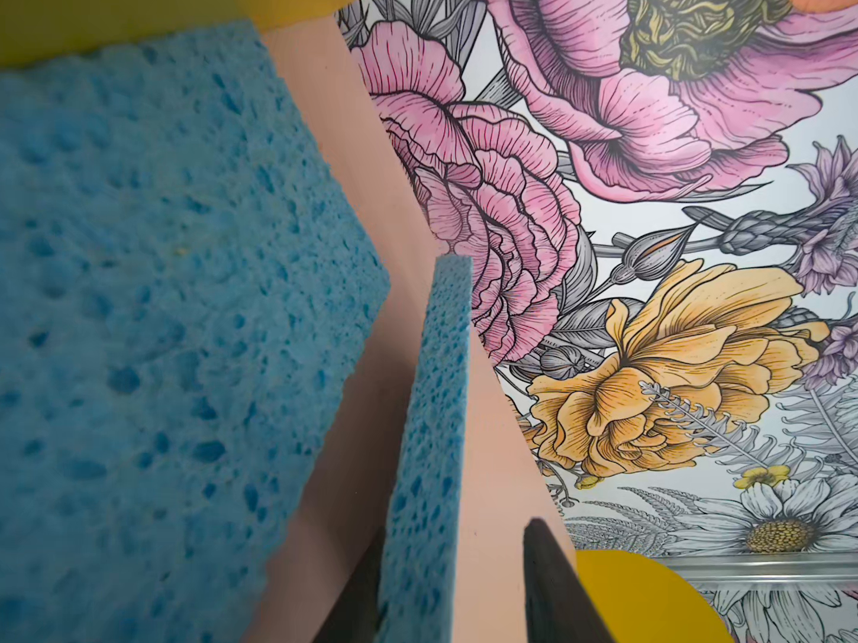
Distance from the fingertips to the blue sponge at x=149, y=288: 80 millimetres.
